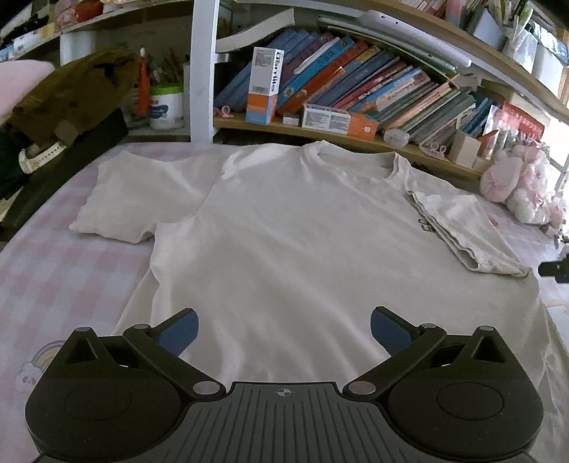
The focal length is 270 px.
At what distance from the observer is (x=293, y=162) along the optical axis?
0.410 m

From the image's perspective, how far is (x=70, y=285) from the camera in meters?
0.186

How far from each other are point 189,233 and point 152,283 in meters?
0.070

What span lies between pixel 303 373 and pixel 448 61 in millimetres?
546

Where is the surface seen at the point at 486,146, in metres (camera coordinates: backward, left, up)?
(-0.467, -0.477, 0.235)

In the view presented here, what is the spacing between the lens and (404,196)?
37.8 centimetres

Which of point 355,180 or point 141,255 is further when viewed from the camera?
point 355,180

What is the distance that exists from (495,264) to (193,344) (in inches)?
14.11

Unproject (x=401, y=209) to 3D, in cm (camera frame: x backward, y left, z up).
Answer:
(-34.7, -16.2, 5.1)

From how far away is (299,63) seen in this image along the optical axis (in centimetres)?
42.9

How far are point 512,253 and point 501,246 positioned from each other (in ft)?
0.075

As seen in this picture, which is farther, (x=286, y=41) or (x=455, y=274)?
(x=286, y=41)

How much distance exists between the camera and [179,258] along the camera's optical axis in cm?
22.6

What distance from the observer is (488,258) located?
0.911 ft

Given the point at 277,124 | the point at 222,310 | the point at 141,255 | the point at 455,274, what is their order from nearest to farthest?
the point at 222,310
the point at 141,255
the point at 455,274
the point at 277,124

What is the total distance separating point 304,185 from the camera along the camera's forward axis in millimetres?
359

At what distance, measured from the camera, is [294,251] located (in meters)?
0.254
